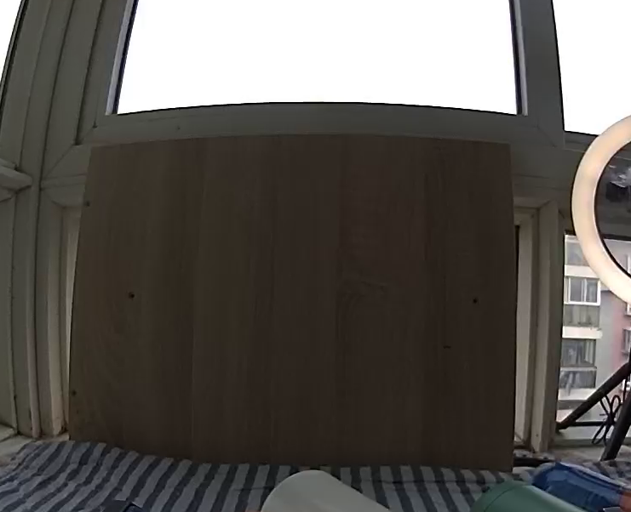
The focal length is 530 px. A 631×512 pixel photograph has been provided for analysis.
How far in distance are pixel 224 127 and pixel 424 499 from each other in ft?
1.69

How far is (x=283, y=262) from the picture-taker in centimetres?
60.6

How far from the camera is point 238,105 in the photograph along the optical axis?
681 millimetres

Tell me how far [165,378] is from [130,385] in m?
0.05

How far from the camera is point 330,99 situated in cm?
69.7

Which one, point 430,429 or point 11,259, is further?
point 11,259

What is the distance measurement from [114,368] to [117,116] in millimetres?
353

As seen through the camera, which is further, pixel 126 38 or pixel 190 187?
pixel 126 38

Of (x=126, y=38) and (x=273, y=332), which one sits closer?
(x=273, y=332)

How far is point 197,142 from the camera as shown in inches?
25.46

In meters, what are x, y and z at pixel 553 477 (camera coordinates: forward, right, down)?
(0.345, 0.181, 0.165)

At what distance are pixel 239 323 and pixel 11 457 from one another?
319 mm

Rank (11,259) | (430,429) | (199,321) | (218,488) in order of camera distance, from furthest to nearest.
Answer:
(11,259)
(199,321)
(430,429)
(218,488)

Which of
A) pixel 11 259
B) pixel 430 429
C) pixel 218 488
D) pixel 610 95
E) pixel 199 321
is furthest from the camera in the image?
pixel 610 95

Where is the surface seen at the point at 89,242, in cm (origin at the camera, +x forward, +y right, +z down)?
(63.1, -28.9, -2.6)

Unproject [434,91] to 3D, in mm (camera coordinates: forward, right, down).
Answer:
(688, 157, -231)

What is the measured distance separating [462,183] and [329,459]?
36.1 cm

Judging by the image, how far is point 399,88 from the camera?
2.269 ft

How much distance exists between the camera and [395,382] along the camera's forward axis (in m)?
0.57

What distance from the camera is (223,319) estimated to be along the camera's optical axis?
0.60m

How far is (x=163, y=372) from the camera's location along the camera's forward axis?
1.936ft

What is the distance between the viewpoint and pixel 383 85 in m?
0.69

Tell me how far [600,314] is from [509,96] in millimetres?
336
